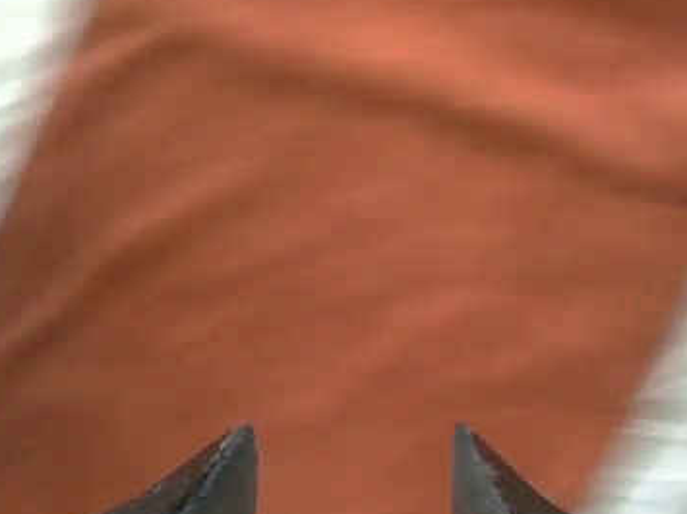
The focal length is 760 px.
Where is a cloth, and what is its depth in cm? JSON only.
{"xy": [386, 159], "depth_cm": 29.8}
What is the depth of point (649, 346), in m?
0.276
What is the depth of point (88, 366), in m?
0.326
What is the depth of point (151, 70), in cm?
31.9
